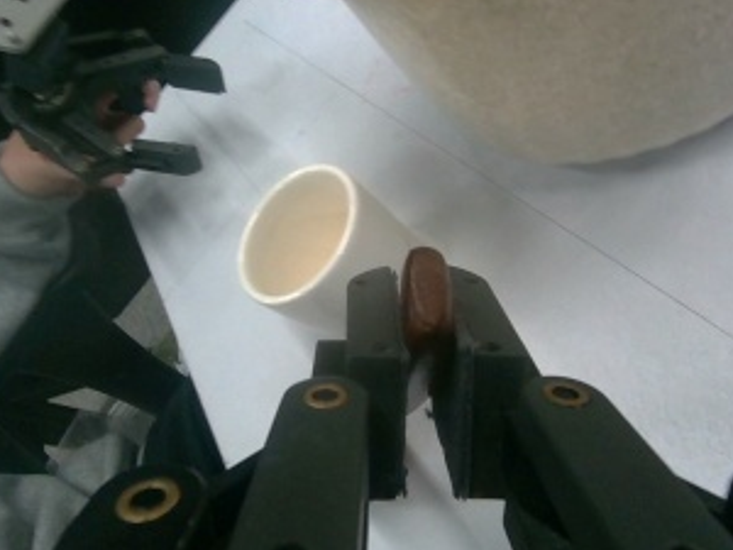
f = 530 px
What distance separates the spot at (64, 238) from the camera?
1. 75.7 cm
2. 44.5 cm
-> 2. 44.5 cm
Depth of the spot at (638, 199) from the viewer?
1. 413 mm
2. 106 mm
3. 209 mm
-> 3. 209 mm
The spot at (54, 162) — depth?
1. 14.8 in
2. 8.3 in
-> 1. 14.8 in
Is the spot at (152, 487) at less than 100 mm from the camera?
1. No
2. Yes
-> 2. Yes
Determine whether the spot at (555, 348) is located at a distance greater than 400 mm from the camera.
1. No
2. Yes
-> 1. No
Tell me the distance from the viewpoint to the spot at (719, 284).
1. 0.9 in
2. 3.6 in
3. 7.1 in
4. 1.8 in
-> 3. 7.1 in
